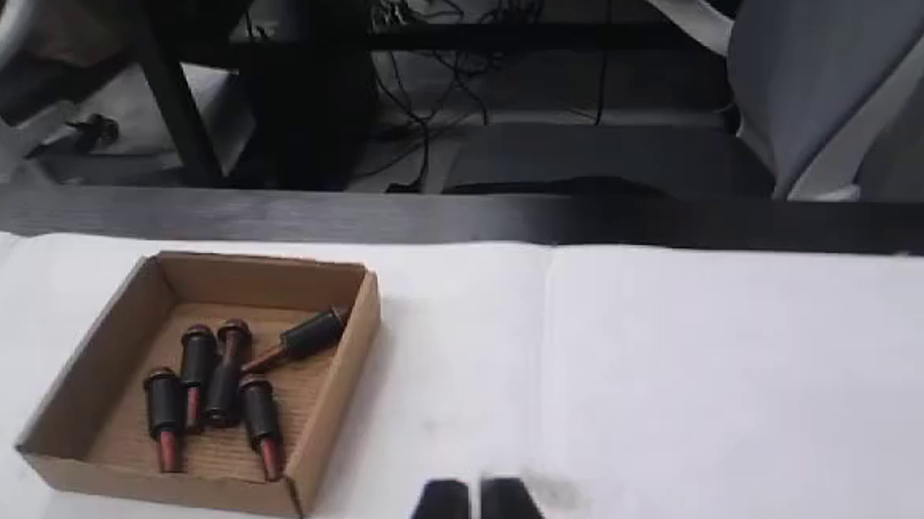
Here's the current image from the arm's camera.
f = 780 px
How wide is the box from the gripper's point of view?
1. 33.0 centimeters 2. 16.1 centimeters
2
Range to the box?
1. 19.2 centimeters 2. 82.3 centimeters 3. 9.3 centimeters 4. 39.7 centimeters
4
